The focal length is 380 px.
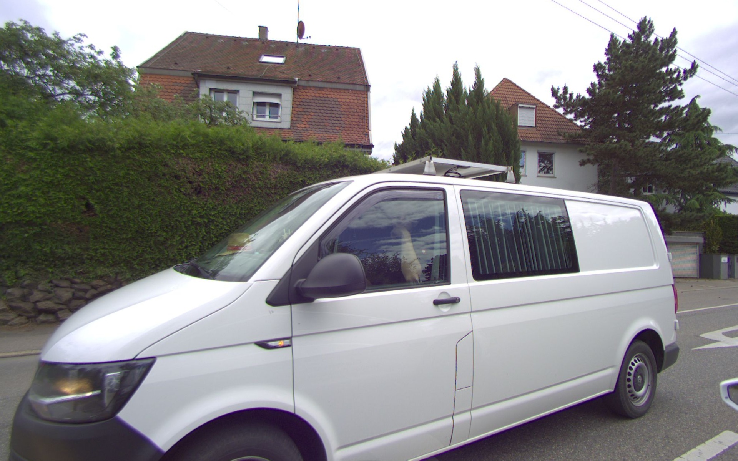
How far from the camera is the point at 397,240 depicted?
2.36 meters

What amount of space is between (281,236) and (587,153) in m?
26.3

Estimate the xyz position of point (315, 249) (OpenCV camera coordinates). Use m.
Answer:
(-0.28, 0.08, 1.90)

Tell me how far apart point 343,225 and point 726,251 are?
2960 cm

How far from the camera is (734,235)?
22.6 meters

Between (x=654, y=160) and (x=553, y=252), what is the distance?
22204 mm

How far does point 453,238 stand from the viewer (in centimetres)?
237

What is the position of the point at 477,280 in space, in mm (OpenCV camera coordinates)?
(669, 287, 2402)

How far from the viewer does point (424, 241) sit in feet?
7.97

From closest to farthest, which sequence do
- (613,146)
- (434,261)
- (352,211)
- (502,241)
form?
(352,211) < (434,261) < (502,241) < (613,146)

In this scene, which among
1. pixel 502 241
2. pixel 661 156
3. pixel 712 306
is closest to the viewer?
pixel 502 241

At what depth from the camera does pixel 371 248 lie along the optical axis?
2.71 meters

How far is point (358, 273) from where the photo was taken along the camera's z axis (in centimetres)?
272

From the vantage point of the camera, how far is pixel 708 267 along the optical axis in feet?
71.0

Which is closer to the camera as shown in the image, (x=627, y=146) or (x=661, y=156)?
(x=627, y=146)

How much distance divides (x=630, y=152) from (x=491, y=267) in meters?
21.0

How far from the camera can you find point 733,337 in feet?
19.9

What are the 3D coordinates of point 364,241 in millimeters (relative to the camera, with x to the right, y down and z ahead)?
(-62, 68, 3302)

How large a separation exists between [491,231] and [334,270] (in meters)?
1.59

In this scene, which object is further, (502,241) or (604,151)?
(604,151)

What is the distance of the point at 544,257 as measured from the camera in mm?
2880

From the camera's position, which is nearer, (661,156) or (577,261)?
(577,261)

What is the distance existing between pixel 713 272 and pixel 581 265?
25.6 m
